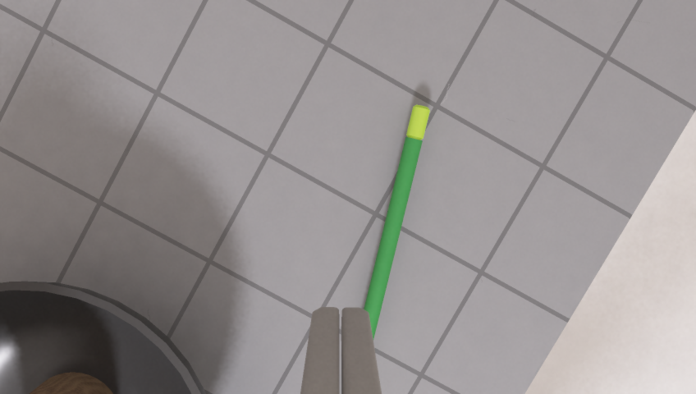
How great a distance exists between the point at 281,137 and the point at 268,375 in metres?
0.104

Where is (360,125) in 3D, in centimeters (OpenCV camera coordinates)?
(0.5, -3.0, 24.0)

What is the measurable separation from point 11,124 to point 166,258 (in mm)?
85

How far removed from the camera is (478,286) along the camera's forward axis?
247 mm

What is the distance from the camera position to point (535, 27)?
0.780ft

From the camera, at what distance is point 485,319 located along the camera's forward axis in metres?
0.249

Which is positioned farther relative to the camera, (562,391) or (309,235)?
(562,391)

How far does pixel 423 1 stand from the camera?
0.775 ft

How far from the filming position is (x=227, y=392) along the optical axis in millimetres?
250

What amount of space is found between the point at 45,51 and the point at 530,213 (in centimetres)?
21.4

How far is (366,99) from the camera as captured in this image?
0.786 feet

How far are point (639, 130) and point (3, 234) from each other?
274mm

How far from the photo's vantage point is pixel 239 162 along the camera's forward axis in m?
0.241

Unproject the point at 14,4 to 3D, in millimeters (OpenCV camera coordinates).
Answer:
(-137, -79, 234)

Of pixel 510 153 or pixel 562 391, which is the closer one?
pixel 510 153

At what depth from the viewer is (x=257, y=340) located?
0.248 metres
